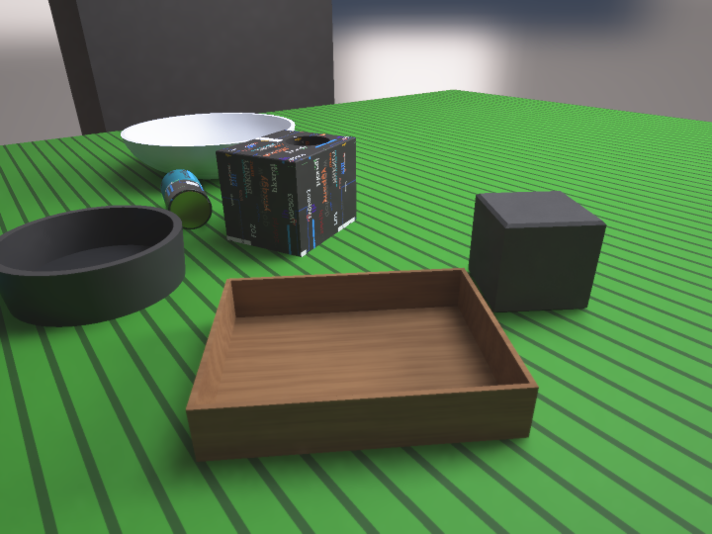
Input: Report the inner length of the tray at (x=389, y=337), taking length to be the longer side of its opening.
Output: 98 mm
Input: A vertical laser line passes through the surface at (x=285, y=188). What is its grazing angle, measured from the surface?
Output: 0°
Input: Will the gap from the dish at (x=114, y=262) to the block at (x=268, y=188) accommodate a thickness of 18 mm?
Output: yes
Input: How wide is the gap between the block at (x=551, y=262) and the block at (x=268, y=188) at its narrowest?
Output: 86 mm
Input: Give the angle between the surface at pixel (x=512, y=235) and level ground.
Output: 90°
